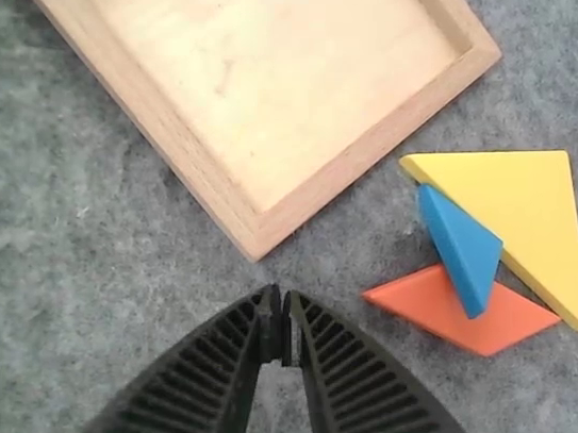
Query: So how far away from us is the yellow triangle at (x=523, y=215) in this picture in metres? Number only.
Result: 0.171
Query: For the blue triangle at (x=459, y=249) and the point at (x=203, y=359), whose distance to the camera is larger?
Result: blue triangle at (x=459, y=249)
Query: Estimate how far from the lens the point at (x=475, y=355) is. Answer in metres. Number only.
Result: 0.168
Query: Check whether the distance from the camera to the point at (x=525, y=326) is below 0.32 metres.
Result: Yes
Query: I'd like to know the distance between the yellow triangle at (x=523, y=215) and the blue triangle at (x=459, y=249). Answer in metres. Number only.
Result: 0.034
